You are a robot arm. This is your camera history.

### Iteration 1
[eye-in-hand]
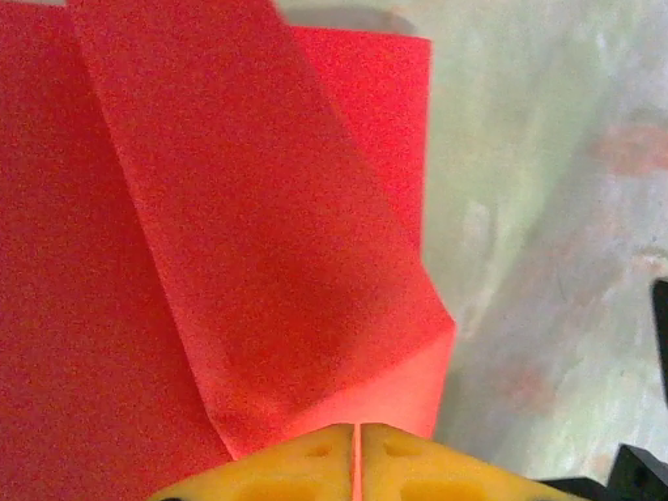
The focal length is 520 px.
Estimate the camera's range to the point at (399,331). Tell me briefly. The depth of the point at (399,331) is 101 millimetres.
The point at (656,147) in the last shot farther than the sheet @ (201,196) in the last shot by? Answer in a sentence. The depth of the point at (656,147) in the last shot exceeds that of the sheet @ (201,196) in the last shot by 163 millimetres.
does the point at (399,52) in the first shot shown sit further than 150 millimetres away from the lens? No.

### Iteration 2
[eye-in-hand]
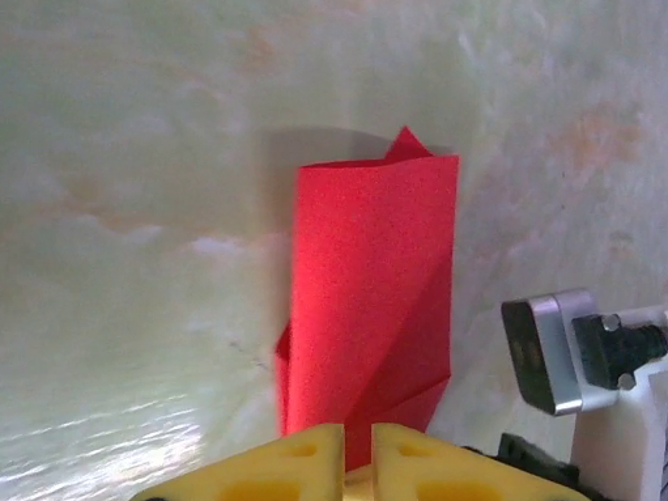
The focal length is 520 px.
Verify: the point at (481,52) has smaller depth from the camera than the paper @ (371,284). No.
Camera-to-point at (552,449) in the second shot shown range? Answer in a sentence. From where the picture was taken, the point at (552,449) in the second shot shown is about 338 millimetres away.
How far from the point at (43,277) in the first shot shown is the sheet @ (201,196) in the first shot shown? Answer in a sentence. The distance from the sheet @ (201,196) in the first shot shown to the point at (43,277) in the first shot shown is 22 millimetres.
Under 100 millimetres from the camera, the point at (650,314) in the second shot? No.
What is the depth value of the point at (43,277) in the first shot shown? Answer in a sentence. The camera is separated from the point at (43,277) in the first shot shown by 66 millimetres.
